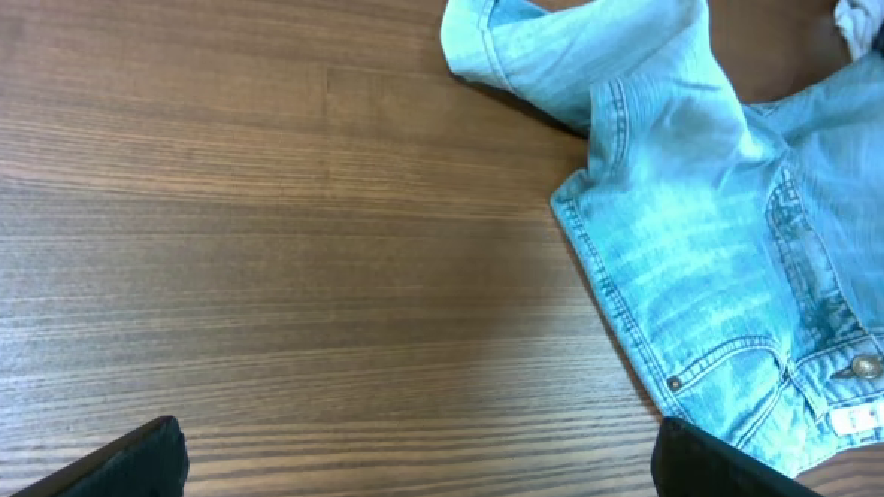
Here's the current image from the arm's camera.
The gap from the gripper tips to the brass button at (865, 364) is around 42.6 centimeters.
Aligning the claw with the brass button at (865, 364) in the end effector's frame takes 33.2 centimeters right and 15.0 centimeters down.
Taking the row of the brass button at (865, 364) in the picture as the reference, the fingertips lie below it.
